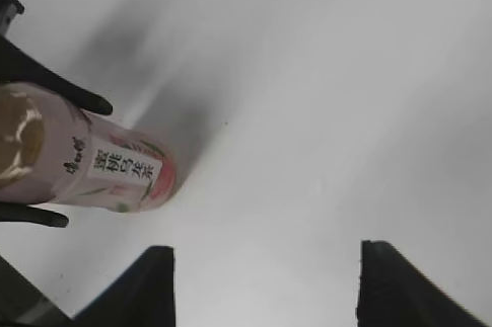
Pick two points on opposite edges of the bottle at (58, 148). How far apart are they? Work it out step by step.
Actual size ≈ 5.3 cm
Opposite edges: (54, 201), (63, 98)
Size in the image = √((63 − 54)² + (201 − 98)²) = 103 px
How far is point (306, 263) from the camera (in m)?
0.379
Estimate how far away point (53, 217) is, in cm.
26.2
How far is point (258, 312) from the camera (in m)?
0.382
